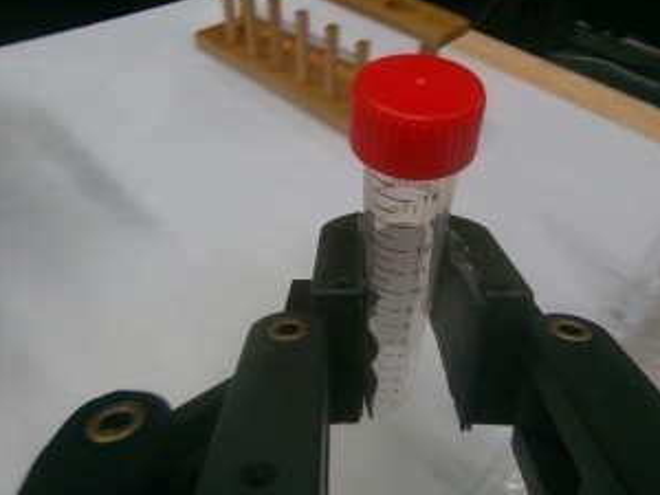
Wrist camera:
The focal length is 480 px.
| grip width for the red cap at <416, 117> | 0.7 inches |
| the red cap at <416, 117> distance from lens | 2.3 inches |
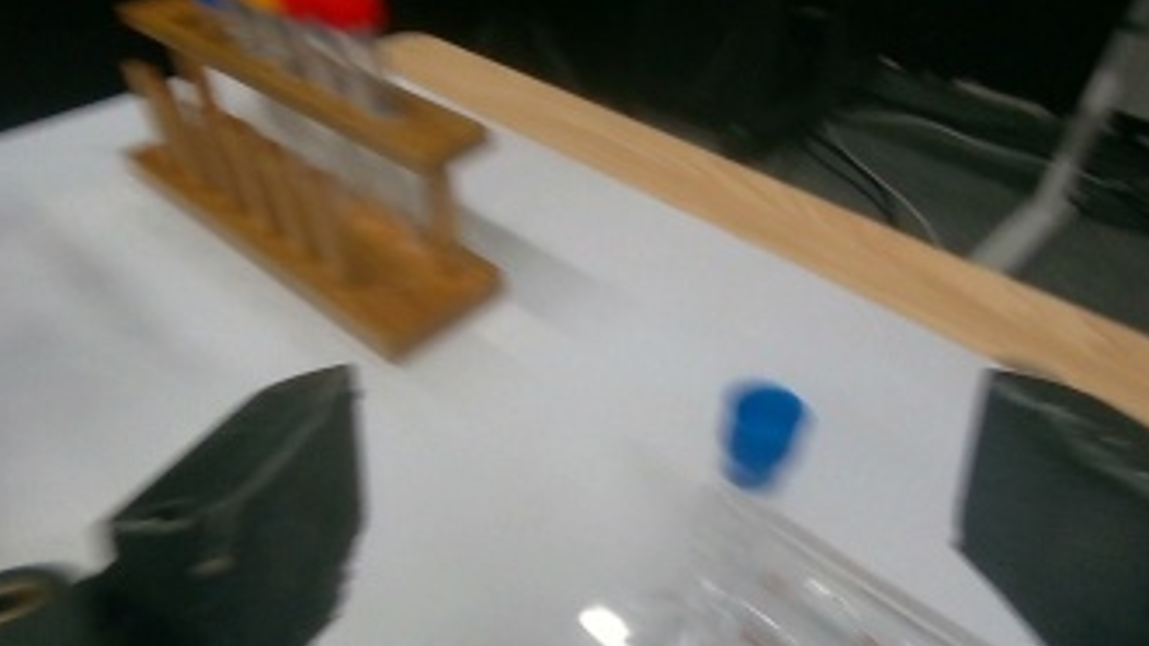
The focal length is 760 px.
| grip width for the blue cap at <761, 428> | 0.6 inches |
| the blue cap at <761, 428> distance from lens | 5.8 inches |
